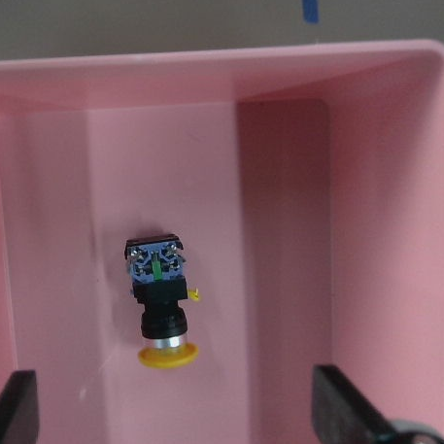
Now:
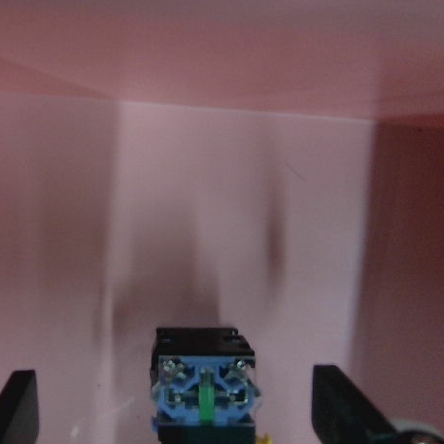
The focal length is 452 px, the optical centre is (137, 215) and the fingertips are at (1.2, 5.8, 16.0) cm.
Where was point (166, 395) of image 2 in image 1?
[134, 269]
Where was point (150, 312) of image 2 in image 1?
[121, 233]
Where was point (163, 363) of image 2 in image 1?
[130, 252]
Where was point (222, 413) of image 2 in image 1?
[166, 274]
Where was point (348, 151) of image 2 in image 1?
[222, 120]
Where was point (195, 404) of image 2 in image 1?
[151, 272]
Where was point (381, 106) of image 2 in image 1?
[236, 93]
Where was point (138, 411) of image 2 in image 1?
[123, 292]
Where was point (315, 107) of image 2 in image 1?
[197, 99]
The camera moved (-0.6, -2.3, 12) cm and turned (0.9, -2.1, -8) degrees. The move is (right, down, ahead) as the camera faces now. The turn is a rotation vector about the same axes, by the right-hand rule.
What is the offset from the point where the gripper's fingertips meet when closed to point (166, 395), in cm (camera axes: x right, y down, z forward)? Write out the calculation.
Match in image 1: (134, 269)
Lens distortion: small
Without the rotation = (134, 269) rotated by (-0.9, 2.1, 8) degrees = (143, 276)
Disparity in y = 276 - 395 = -119 px
Pixels from centre = 276 - 215 = 61 px
Depth = (focal length * move down - pixels from centre * move ahead) / disparity = (452 * (-2.3) - 61 * 12) / (-119) = (-1039.6 - 732) / (-119) = -1771.6 / (-119) = 14.9 cm
Right of the camera = (x - centre x) * depth / focal length = (166 - 137) * 14.9 / 452 = 1.0 cm
Down from the camera = (y - centre y) * depth / focal length = (395 - 215) * 14.9 / 452 = 5.9 cm
Offset = (right, down, depth) - fingertips = (1.0, 5.9, 14.9) - (1.2, 5.8, 16.0) = (-0.2, 0.1, -1.1) cm
Would closing now pinch that exact spot? yes
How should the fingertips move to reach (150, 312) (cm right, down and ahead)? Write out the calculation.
Match in image 1: (121, 233)
Lens distortion: small
Without the rotation = (121, 233) rotated by (-0.9, 2.1, 8) degrees = (135, 239)
Disparity in y = 239 - 312 = -73 px
Pixels from centre = 239 - 215 = 24 px
Depth = (focal length * move down - pixels from centre * move ahead) / disparity = (452 * (-2.3) - 24 * 12) / (-73) = (-1039.6 - 288) / (-73) = -1327.6 / (-73) = 18.2 cm
Right of the camera = (x - centre x) * depth / focal length = (150 - 137) * 18.2 / 452 = 0.5 cm
Down from the camera = (y - centre y) * depth / focal length = (312 - 215) * 18.2 / 452 = 3.9 cm
Offset = (right, down, depth) - fingertips = (0.5, 3.9, 18.2) - (1.2, 5.8, 16.0) = (-0.7, -1.9, 2.2) cm
Would closing now pinch that exact spot? no
